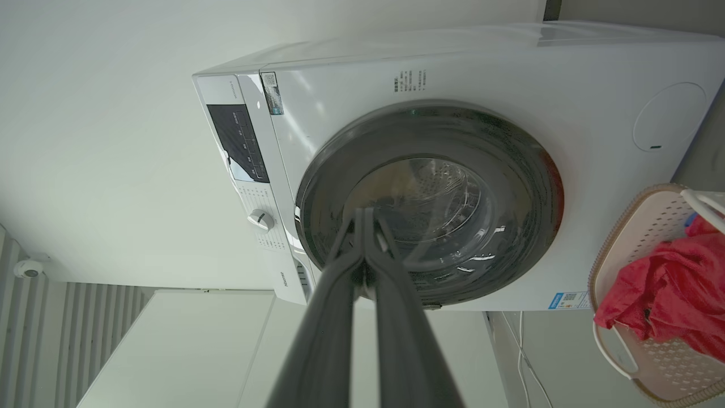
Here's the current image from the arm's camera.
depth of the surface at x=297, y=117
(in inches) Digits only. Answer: 17.9
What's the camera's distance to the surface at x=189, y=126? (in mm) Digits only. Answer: 1079
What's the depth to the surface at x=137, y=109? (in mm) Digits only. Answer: 1047
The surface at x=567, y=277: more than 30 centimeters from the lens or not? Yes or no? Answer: yes
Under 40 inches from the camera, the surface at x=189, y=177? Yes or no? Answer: no
